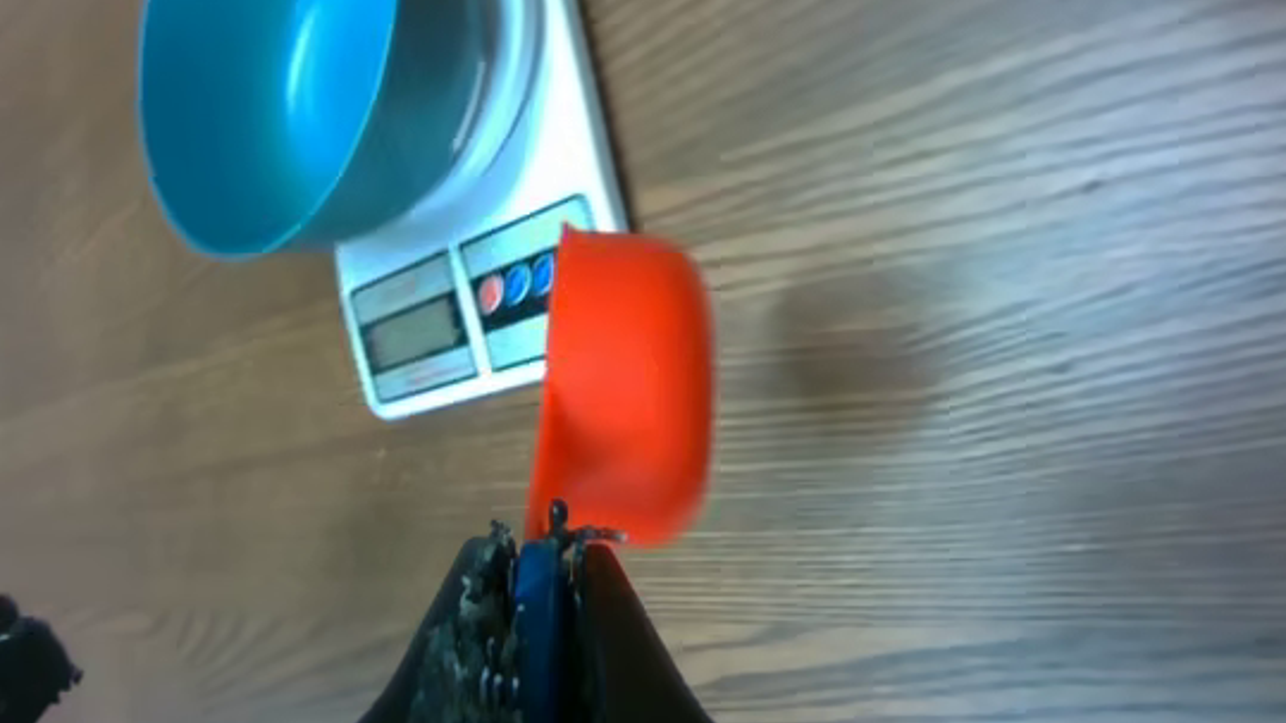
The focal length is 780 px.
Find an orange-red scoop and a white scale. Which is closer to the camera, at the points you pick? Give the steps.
Orange-red scoop: at (623, 447), depth ≈ 12.8 cm
White scale: at (449, 273), depth ≈ 32.9 cm
Depths: 12.8 < 32.9
Answer: orange-red scoop
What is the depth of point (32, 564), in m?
0.63
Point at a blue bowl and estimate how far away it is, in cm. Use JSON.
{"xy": [311, 58], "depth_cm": 35.5}
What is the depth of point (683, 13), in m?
0.29
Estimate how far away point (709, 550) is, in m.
0.28
